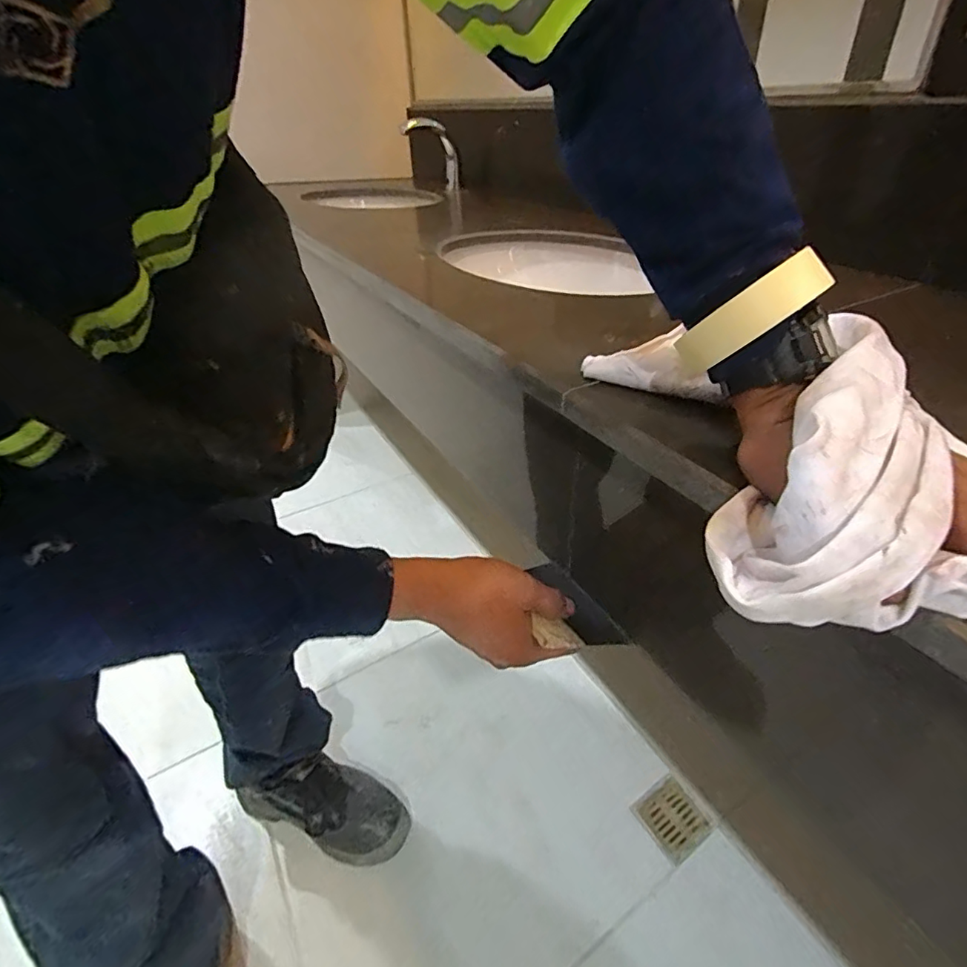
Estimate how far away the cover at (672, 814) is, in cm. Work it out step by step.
Edge pixels: (648, 791), (697, 847)
Real size ≈ 12.5 cm
Apparent size = √((697 - 648)² + (847 - 791)²) = 74 px
Focal length ≈ 520 px
Depth = focal length · real size / apparent size = 520 · 12.5 / 74 = 87.8 cm
